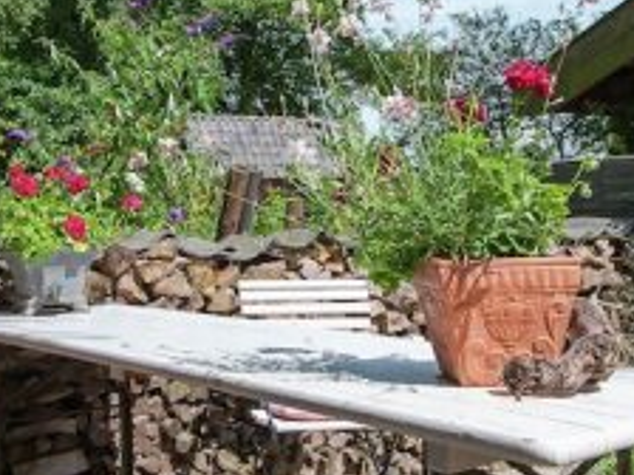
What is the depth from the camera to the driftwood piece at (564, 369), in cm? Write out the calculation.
Opposite edges: (512, 395), (609, 310)
Physical span across the line of sight ≈ 21.4 cm
Apparent span = √((609 − 512)² + (395 − 310)²) = 129 px
Focal length ≈ 1040 px
Depth = focal length × physical span ÷ apparent span = 1040 × 21.4 ÷ 129 = 172.5 cm
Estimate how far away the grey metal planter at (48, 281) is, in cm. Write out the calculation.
Opposite edges: (4, 258), (93, 258)
Physical span across the line of sight ≈ 28.4 cm
Apparent span = 93 − 4 = 89 px
Depth = focal length × physical span ÷ apparent span = 1040 × 28.4 ÷ 89 = 331.9 cm
